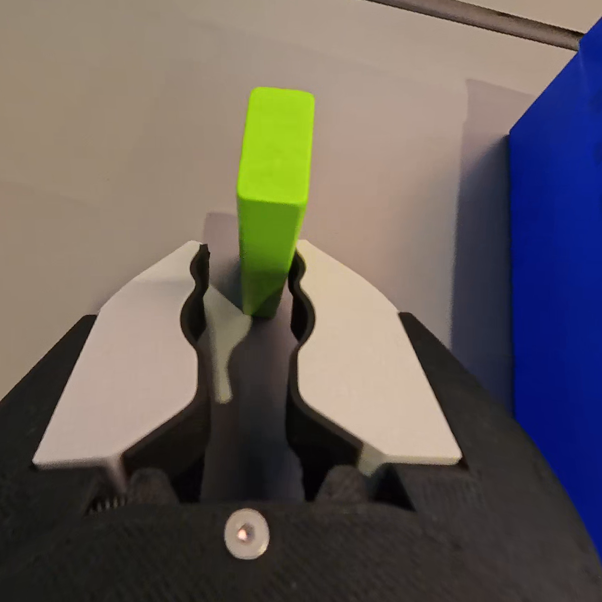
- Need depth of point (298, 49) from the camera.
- Approx. 21.0 cm.
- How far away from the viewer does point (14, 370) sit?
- Approx. 13.0 cm.
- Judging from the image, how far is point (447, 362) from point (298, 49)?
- Approx. 20.3 cm.
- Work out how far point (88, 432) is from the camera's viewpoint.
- Approx. 6.5 cm.
